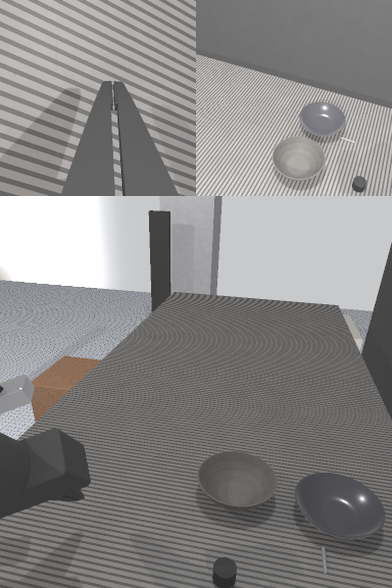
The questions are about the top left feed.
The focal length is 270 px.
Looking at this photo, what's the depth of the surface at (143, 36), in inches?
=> about 10.0 inches
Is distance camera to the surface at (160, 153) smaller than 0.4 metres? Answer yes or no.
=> yes
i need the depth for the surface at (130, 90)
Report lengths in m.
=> about 0.254 metres
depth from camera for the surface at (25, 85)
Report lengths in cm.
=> about 22.2 centimetres
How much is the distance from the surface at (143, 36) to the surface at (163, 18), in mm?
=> about 30 millimetres
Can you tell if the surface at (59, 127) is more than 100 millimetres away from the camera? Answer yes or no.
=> yes
